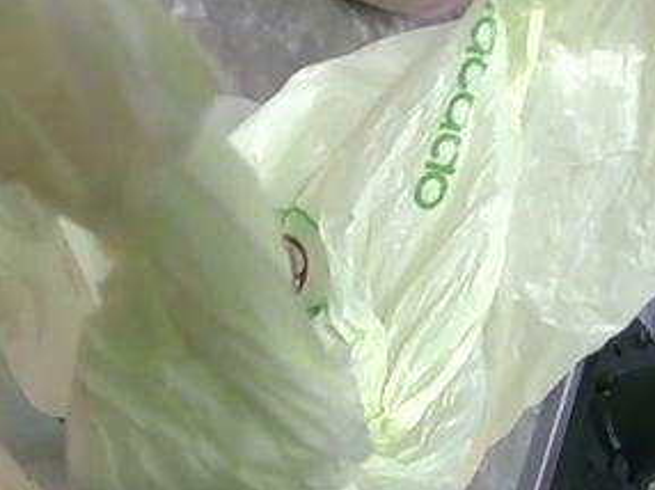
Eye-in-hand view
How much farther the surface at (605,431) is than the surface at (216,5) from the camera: 3.1 in.
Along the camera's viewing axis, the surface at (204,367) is 3.1 in out.
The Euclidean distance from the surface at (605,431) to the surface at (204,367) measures 19.4 in.
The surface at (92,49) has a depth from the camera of 2.8 in.
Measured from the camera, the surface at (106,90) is 2.8 in away.
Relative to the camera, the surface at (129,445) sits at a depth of 3.1 in.
